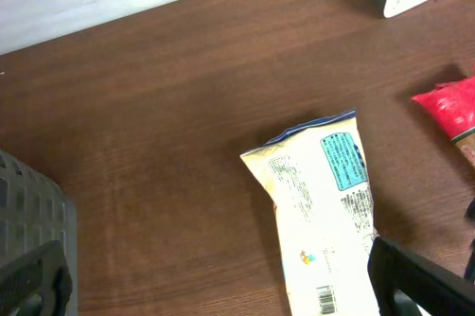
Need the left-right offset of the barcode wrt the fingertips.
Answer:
10.6 centimeters right
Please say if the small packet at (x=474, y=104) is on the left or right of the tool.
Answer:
right
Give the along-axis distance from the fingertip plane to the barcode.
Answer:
about 13.8 centimeters
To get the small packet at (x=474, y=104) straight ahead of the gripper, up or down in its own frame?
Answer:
down
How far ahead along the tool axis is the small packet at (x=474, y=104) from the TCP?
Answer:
about 24.8 centimeters
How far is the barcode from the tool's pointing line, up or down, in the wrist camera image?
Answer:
19.2 centimeters down
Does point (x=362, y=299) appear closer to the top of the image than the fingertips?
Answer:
no
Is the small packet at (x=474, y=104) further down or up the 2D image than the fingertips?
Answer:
up
